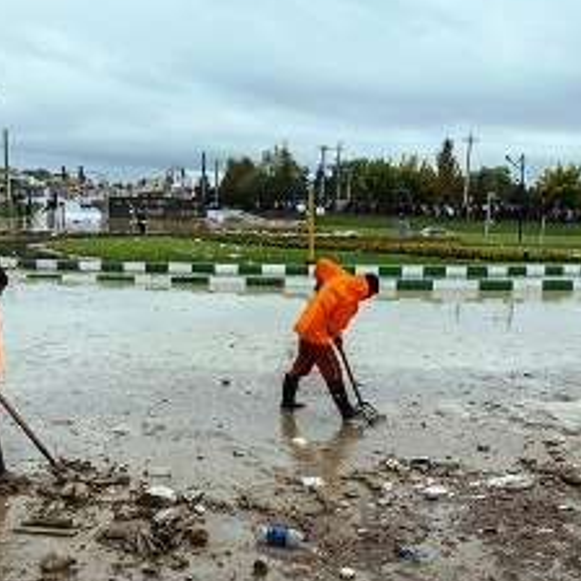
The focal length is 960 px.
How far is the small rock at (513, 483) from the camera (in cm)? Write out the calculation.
Edge pixels: (485, 481), (534, 481)
Physical size: about 30.6 cm
Size in the image = 534 - 485 = 49 px
Distance = focal length * physical size / size in the image = 960 * 30.6 / 49 = 599.5 cm
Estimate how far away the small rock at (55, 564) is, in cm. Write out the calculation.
Edge pixels: (38, 563), (76, 563)
Physical size: about 17.6 cm
Size in the image = 76 - 38 = 38 px
Distance = focal length * physical size / size in the image = 960 * 17.6 / 38 = 444.6 cm
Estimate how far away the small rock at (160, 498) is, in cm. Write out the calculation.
Edge pixels: (139, 497), (177, 498)
Physical size: about 21.9 cm
Size in the image = sqrt((177 - 139)^2 + (498 - 497)^2) = 38 px
Distance = focal length * physical size / size in the image = 960 * 21.9 / 38 = 553.3 cm
